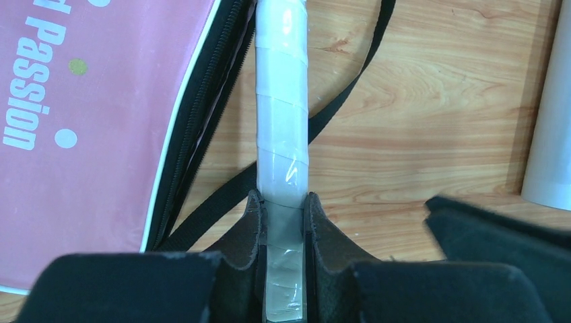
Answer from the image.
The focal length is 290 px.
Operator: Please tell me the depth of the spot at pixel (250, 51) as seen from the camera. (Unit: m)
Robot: Around 0.213 m
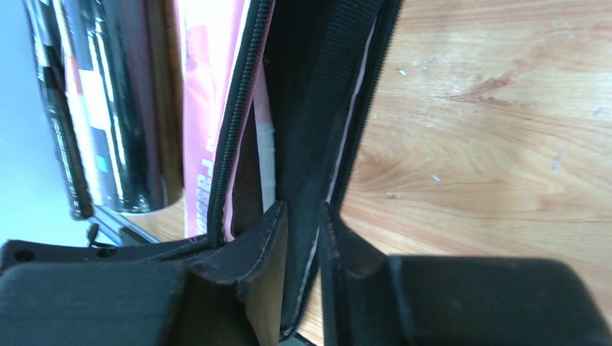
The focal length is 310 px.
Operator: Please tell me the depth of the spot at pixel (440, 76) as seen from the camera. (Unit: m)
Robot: Around 0.138 m
